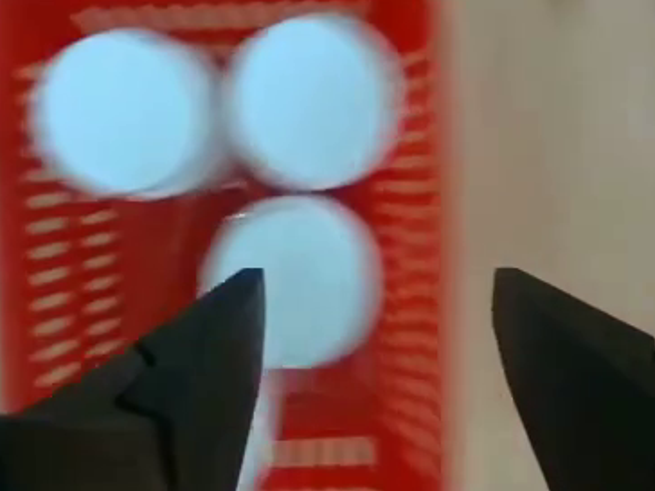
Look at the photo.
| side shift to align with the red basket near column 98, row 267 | 83 mm to the left |
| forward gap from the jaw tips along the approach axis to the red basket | 63 mm |
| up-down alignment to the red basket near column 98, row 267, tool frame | 27 mm down |
